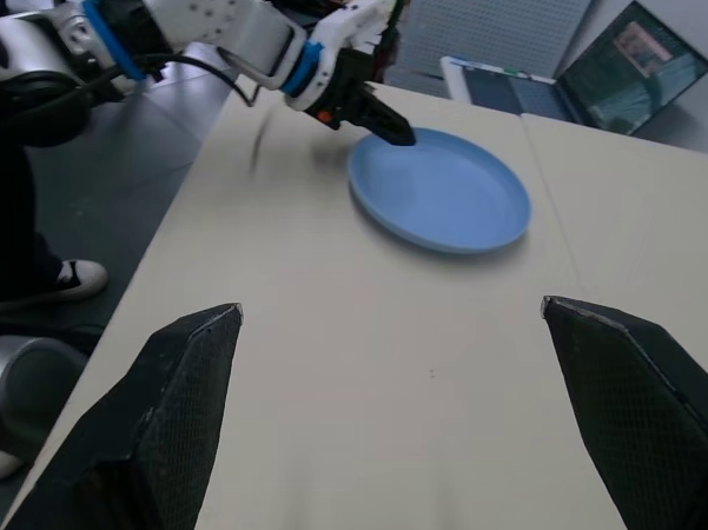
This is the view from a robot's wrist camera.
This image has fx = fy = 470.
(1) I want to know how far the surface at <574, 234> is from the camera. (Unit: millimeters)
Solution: 476 mm
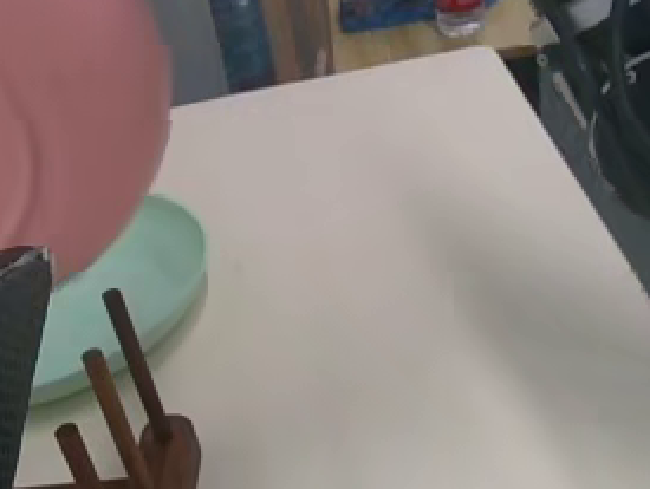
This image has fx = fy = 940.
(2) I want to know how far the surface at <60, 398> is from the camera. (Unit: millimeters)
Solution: 452 mm
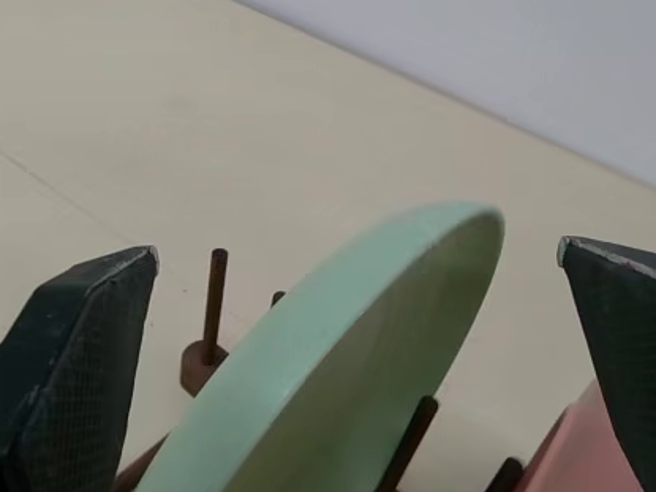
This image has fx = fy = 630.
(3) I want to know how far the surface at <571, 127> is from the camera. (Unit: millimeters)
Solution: 592 mm
